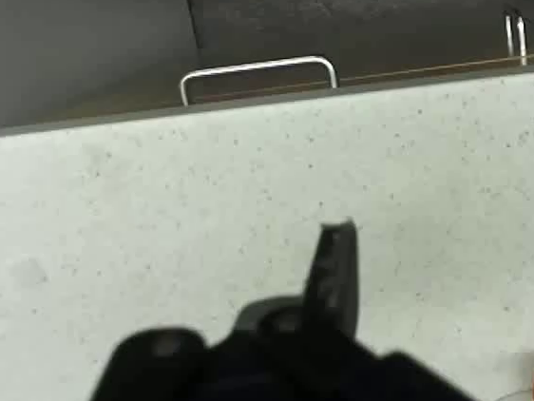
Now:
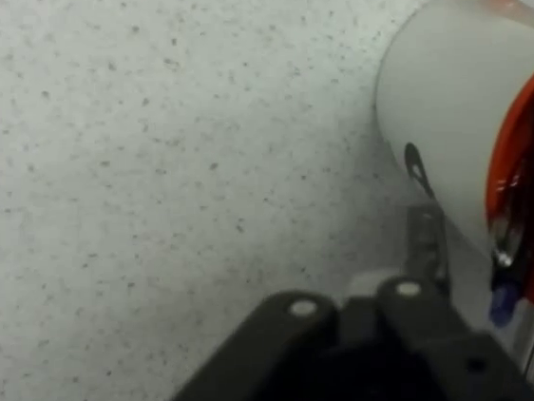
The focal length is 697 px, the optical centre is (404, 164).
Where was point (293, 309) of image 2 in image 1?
on the gripper
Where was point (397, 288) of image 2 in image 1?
on the gripper
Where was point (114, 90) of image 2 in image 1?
out of view
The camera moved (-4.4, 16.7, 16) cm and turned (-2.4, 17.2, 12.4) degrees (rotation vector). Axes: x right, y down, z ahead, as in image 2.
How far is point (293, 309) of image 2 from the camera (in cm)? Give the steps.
Match in image 1: it moves with the camera, so can't triangulate
Estimated depth ≈ 11.6 cm
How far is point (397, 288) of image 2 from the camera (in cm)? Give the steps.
Match in image 1: it moves with the camera, so can't triangulate
Estimated depth ≈ 12.6 cm
